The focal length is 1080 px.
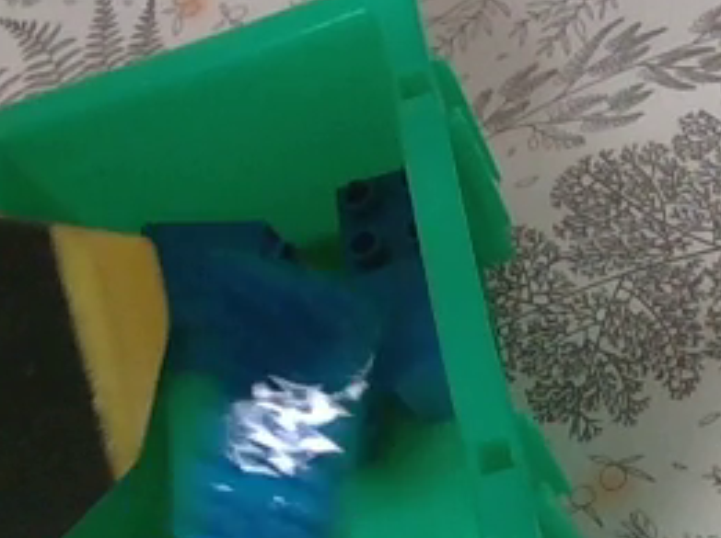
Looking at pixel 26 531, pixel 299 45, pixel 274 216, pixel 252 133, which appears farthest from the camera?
pixel 274 216

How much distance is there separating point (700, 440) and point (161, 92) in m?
0.16

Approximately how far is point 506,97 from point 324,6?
0.286 ft

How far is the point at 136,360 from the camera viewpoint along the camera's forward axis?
15.4 centimetres

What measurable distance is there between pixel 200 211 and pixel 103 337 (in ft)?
0.55

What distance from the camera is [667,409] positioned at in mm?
267

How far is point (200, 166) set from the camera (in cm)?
29.6

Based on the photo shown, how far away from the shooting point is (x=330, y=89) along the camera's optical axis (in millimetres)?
276

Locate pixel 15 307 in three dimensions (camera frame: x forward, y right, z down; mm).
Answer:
(137, -41, 5)

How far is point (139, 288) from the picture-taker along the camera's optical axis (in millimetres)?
161

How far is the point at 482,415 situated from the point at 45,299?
0.293ft

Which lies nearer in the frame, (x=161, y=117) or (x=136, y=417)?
(x=136, y=417)

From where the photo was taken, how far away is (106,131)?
28.2 cm

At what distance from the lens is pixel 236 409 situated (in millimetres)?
239

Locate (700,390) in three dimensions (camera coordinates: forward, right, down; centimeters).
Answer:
(26.7, 8.7, 3.1)

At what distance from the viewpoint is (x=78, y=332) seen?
14.4 cm

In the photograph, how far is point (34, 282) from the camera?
13.9cm

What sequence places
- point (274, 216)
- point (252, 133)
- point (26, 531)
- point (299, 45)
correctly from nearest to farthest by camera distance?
point (26, 531) → point (299, 45) → point (252, 133) → point (274, 216)

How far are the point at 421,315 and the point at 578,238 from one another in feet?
0.20

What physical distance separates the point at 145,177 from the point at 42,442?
16.4cm

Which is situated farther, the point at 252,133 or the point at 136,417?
the point at 252,133

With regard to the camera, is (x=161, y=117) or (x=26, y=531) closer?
(x=26, y=531)

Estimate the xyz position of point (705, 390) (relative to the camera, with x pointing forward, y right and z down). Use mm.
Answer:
(266, 88, 30)
